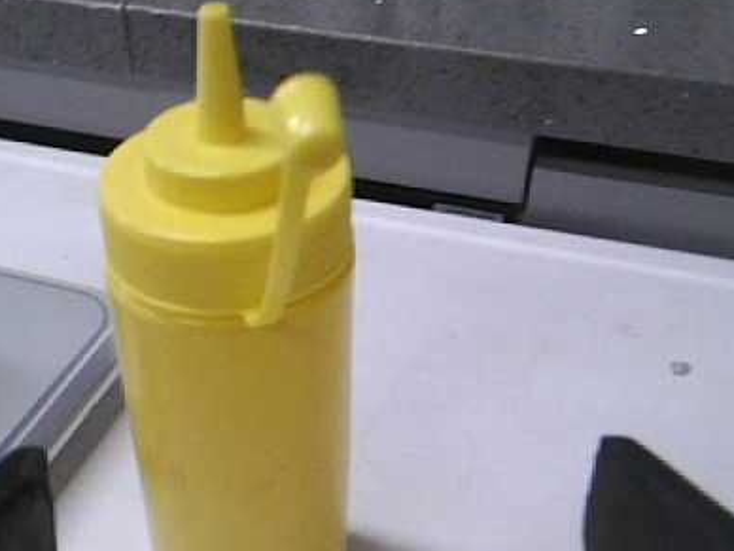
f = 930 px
**Question:** Would point x=553, y=101 be more than 200 mm from the camera in this shot?
**Answer:** Yes

**Question:** How far away from the viewer does point x=233, y=177 sit?
**Answer:** About 204 mm

**Question:** What's the z-distance of point x=243, y=21 from the camera?
**Answer:** About 478 mm

